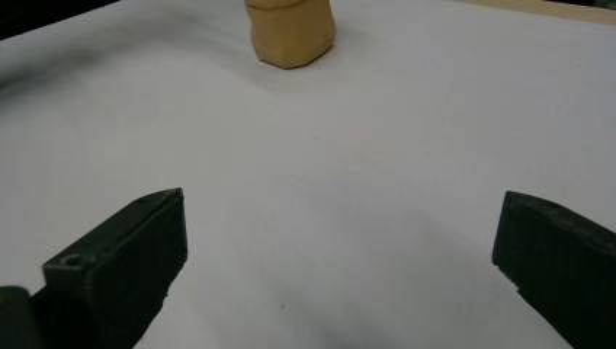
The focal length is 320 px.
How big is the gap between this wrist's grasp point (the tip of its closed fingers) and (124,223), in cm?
6.6

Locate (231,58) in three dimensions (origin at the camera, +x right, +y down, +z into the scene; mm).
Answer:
(-81, -123, 337)

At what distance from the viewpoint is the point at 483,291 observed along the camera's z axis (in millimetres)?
146

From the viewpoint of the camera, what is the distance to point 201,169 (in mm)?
228

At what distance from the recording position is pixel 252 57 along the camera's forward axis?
332 millimetres

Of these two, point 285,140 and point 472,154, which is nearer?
point 472,154

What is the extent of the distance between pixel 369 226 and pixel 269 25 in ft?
0.659

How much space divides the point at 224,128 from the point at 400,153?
0.456 feet

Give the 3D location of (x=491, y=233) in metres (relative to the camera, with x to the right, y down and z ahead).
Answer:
(0.097, 0.031, 0.165)

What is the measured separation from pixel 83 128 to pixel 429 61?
0.320 meters

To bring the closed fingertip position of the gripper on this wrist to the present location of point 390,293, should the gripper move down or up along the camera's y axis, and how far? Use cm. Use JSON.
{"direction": "down", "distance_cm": 5.0}

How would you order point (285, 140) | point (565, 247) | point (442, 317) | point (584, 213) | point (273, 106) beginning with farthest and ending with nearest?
1. point (273, 106)
2. point (285, 140)
3. point (584, 213)
4. point (442, 317)
5. point (565, 247)

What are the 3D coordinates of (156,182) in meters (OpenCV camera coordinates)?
(-0.108, 0.006, 0.225)

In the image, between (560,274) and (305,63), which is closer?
(560,274)

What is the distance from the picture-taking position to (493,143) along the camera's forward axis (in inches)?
8.19

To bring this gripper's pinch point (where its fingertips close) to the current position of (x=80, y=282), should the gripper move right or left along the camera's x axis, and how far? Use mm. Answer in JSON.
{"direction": "left", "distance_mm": 48}

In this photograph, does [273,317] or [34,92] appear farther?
[34,92]

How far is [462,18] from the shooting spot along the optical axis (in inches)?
13.13

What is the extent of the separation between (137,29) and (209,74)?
8.03 inches

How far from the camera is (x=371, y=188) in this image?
0.196 metres

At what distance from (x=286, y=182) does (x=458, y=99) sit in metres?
0.148

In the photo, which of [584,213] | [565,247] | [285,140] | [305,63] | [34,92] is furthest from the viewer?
[34,92]

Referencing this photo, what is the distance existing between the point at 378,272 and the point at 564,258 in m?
0.099

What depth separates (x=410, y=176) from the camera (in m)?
0.198

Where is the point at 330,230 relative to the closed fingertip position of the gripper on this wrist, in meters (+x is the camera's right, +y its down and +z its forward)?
(0.004, 0.025, 0.067)

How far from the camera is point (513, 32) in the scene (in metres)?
0.301

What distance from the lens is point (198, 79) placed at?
12.49 inches
